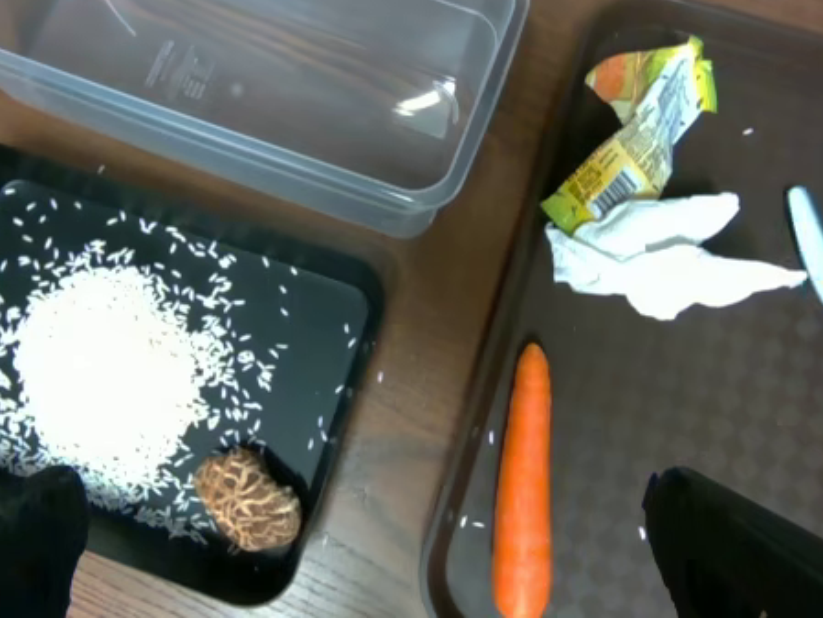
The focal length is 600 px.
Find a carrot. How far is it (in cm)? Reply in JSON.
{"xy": [523, 565], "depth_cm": 29.9}
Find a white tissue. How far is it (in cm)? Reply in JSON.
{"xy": [633, 257], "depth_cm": 32.5}
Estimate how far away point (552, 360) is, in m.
0.344
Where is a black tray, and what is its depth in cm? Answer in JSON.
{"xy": [239, 578], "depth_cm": 32.1}
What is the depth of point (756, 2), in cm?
38.7
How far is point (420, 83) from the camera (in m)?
0.379
